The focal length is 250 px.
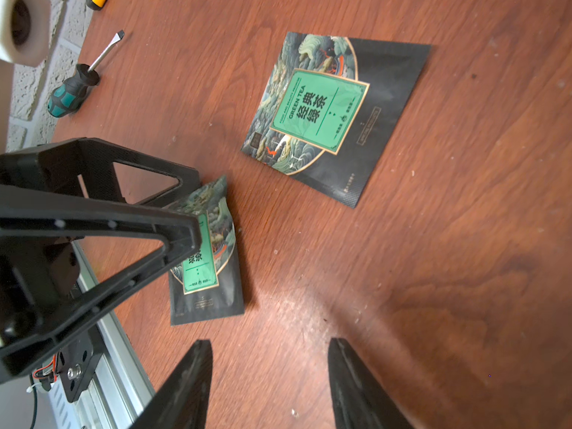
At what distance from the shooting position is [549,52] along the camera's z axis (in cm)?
10.4

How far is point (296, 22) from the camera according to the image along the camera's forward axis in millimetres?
163

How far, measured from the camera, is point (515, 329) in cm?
10.0

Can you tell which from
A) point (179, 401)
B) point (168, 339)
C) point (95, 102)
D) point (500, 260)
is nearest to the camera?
point (179, 401)

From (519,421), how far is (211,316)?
0.15m

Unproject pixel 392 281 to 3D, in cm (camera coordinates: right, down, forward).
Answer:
(4.9, 2.9, 12.1)

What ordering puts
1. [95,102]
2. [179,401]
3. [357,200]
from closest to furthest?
[179,401], [357,200], [95,102]

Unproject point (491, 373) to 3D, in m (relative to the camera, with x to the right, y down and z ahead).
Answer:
(0.079, 0.057, 0.102)

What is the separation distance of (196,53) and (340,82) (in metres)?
0.14

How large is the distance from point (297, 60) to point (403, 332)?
0.501 feet

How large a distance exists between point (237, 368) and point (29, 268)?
119mm

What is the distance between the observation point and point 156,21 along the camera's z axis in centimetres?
25.0

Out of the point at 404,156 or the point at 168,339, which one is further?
the point at 168,339

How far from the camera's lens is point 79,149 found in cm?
16.3

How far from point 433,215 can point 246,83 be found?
0.14 meters

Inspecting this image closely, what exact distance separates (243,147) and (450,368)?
0.16 meters

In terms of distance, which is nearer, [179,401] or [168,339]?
[179,401]

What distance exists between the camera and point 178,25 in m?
0.23

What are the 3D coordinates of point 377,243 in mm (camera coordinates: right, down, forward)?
(44, 13, 126)

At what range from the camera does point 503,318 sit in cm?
10.2

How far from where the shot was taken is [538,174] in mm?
102

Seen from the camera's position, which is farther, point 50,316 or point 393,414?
point 50,316

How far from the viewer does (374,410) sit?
0.07 m
